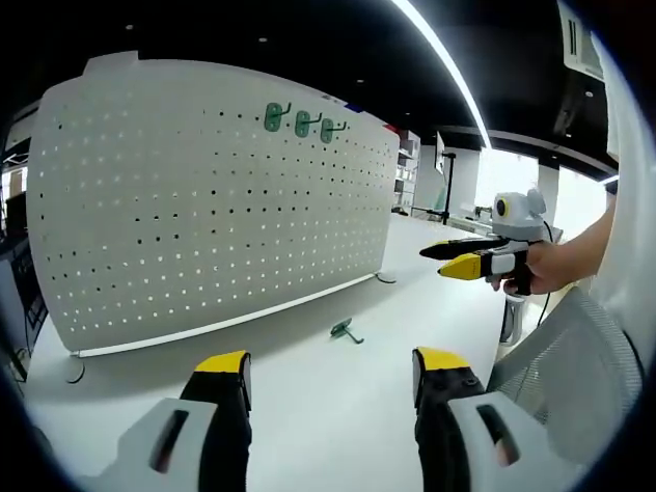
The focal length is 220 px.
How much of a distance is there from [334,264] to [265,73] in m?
3.16

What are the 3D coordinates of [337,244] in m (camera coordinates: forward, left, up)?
(0.437, -0.020, 0.003)

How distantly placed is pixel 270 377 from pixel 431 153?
5.78 m

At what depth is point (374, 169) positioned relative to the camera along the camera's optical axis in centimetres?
45.1

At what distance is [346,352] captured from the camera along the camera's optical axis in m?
0.29

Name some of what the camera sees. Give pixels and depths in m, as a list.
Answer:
- white perforated mounting plate (202, 215): 0.245 m
- white table (337, 412): 0.189 m

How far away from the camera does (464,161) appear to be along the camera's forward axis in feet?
14.68

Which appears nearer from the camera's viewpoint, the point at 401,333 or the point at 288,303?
the point at 401,333

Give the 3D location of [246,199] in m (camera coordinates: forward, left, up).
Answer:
(0.282, 0.111, 0.063)

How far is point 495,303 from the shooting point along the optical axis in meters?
0.45

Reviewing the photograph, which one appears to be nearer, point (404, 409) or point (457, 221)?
point (404, 409)

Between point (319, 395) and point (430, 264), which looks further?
point (430, 264)

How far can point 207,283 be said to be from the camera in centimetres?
27.2

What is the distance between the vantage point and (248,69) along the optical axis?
201.8cm

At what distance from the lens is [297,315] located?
1.219 feet

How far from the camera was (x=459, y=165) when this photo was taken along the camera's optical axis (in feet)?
15.03

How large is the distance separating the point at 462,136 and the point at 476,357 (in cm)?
574.8

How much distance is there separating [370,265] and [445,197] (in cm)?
196.9
